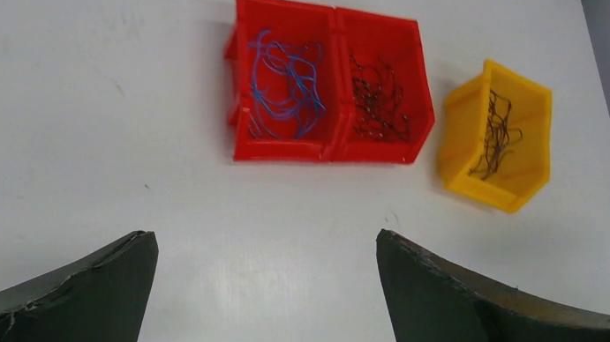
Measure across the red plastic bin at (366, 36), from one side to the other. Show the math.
Physical size ≈ 17.9 cm
Edges: (328, 161), (331, 7)
Apparent size = √((331 - 328)² + (161 - 7)²) = 154 px
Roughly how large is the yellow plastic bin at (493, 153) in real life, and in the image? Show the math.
Physical size ≈ 18.6 cm
Edges: (488, 203), (506, 69)
Apparent size = √((506 - 488)² + (203 - 69)²) = 135 px
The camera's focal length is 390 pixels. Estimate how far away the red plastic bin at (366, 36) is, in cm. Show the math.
Distance from the camera = focal length · physical size / apparent size = 390 · 17.9 / 154 = 45.3 cm
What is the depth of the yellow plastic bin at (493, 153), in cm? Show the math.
Distance from the camera = focal length · physical size / apparent size = 390 · 18.6 / 135 = 53.7 cm
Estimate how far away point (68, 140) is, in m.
0.41
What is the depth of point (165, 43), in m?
0.47
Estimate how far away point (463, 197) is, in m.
0.55
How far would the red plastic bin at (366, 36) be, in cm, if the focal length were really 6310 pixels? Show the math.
Distance from the camera = focal length · physical size / apparent size = 6310 · 17.9 / 154 = 733.4 cm
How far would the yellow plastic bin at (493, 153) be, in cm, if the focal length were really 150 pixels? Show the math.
Distance from the camera = focal length · physical size / apparent size = 150 · 18.6 / 135 = 20.7 cm
